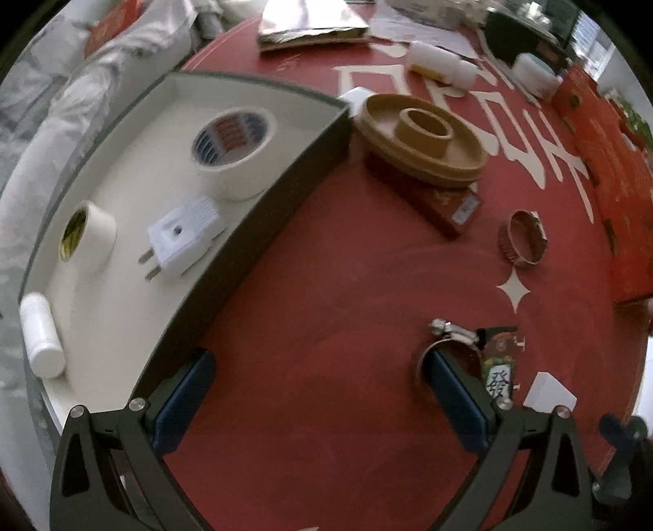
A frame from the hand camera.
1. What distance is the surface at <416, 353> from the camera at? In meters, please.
0.114
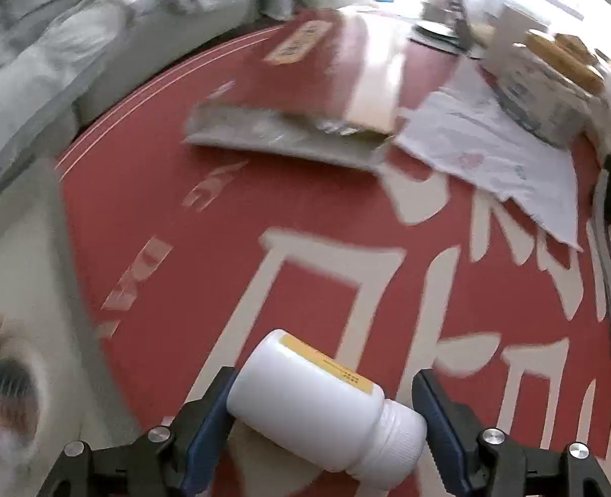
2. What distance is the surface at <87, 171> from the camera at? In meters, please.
0.203
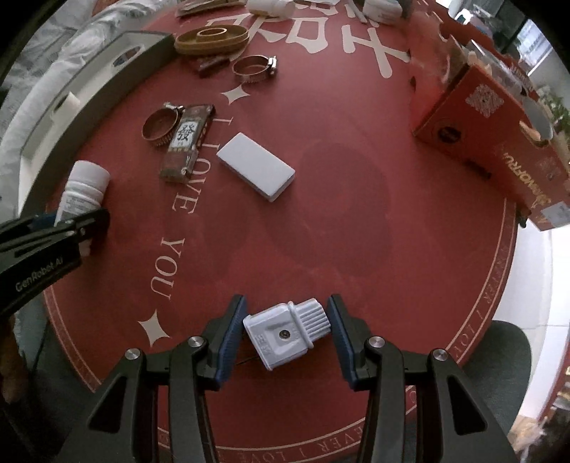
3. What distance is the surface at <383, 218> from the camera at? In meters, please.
0.136
